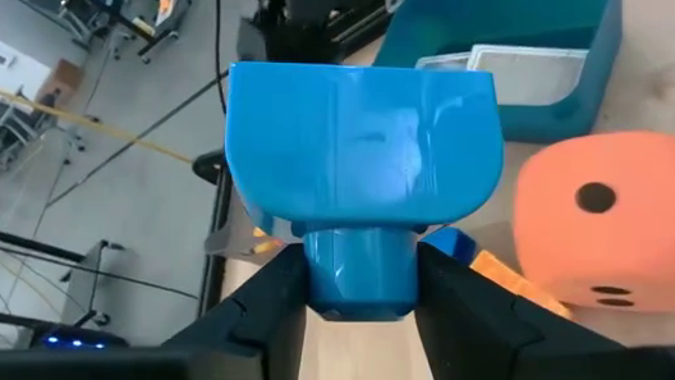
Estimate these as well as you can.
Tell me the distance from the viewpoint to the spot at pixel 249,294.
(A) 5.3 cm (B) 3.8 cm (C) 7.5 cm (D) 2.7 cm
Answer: C
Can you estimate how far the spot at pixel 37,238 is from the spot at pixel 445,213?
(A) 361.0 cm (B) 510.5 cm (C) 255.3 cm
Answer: B
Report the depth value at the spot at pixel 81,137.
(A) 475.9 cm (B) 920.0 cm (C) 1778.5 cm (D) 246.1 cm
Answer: A
